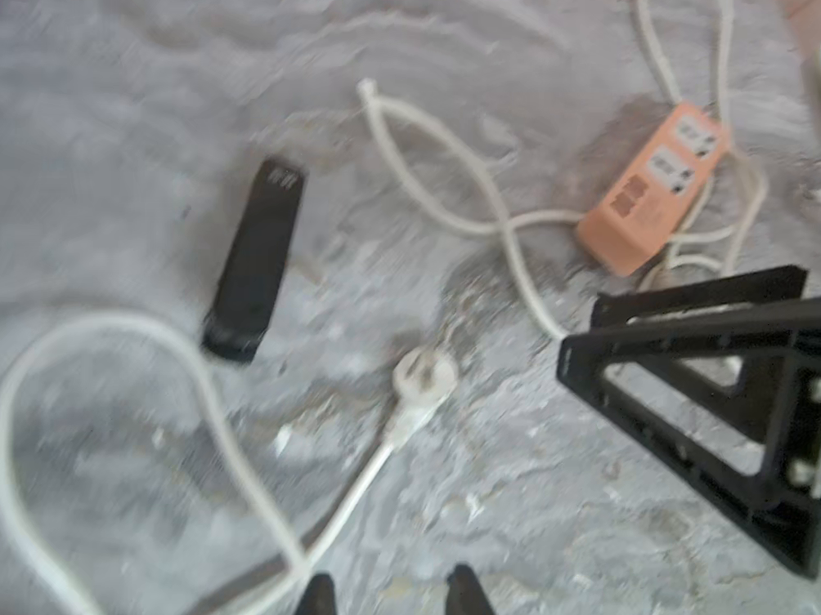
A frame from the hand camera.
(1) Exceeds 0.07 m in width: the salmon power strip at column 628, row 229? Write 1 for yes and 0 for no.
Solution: 0
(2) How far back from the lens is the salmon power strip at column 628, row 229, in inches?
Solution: Around 14.2 in.
